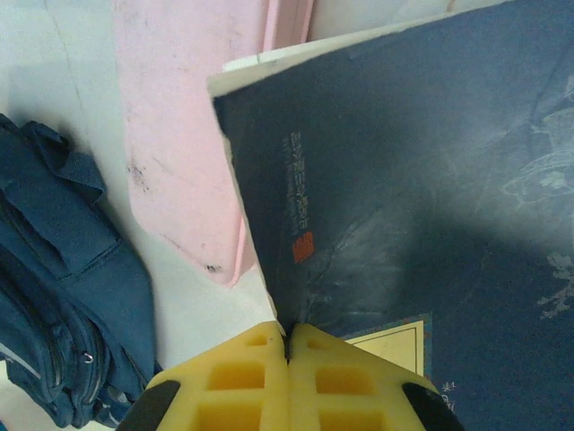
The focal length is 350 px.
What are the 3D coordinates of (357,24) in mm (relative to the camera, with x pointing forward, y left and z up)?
(121, -25, 66)

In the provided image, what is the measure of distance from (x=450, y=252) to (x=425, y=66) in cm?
6.6

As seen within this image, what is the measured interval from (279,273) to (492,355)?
0.339ft

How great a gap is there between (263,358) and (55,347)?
11.89 inches

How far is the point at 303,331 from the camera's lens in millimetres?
84

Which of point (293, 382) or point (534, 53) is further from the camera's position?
point (534, 53)

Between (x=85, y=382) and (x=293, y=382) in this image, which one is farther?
(x=85, y=382)

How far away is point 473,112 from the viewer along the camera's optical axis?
0.105 m

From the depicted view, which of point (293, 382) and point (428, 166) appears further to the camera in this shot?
point (428, 166)

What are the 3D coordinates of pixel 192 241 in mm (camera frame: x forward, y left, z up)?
(190, 50, -14)

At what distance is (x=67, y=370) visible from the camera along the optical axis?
1.005ft

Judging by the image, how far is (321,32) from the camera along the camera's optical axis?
0.129 m

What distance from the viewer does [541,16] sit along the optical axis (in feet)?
0.297

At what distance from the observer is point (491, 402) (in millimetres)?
139

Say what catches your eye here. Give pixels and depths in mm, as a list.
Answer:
- blue book [430,180]: 115 mm

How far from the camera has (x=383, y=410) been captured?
57 mm

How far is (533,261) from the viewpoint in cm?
11.7

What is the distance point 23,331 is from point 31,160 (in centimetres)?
13.9
